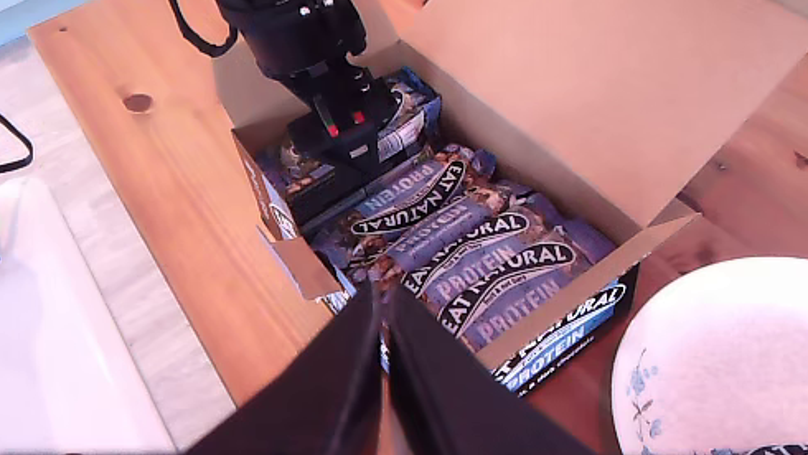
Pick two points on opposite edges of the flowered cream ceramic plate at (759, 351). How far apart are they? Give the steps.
True size ≈ 10.3 cm
Opposite edges: (750, 259), (750, 447)
Size in pixels = 447 - 259 = 188 px
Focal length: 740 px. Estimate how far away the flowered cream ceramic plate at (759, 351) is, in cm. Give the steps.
Distance from the camera = focal length × true size / size in pixels = 740 × 10.3 / 188 = 40.5 cm
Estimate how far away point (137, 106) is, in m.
0.674
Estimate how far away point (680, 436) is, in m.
0.397
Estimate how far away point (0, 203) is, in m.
0.609
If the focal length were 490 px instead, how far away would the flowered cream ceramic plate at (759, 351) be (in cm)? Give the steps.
Distance from the camera = focal length × true size / size in pixels = 490 × 10.3 / 188 = 26.8 cm
